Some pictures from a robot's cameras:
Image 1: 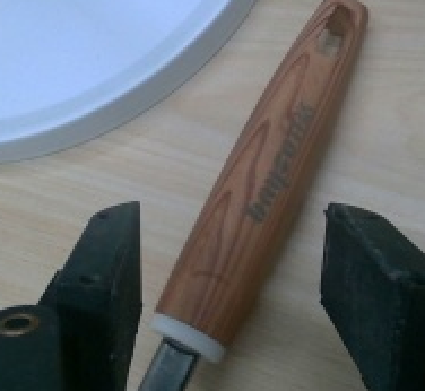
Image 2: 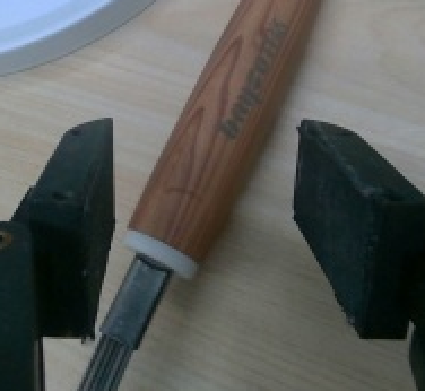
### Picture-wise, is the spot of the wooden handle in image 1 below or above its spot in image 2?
below

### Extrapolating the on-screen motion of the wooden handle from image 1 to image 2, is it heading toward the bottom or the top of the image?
the top

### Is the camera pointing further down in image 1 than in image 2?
no

